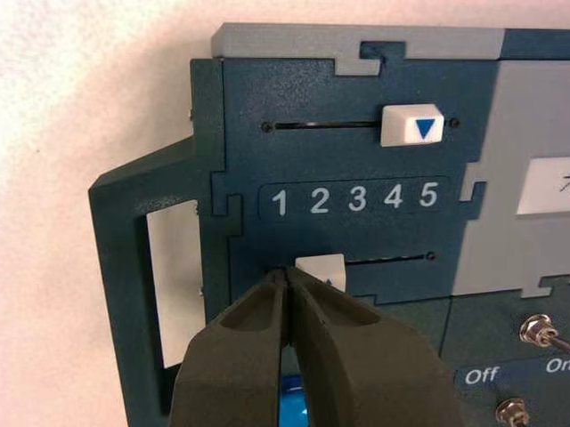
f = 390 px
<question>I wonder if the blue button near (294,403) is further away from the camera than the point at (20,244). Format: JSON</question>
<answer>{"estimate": false}</answer>
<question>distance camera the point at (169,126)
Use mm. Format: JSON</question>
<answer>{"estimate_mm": 207}</answer>
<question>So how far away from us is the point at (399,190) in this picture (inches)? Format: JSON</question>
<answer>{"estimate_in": 6.0}</answer>
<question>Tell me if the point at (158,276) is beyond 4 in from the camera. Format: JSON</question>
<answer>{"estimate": true}</answer>
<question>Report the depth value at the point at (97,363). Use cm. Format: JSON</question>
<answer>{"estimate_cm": 25.0}</answer>
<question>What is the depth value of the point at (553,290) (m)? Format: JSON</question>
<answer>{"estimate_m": 0.192}</answer>
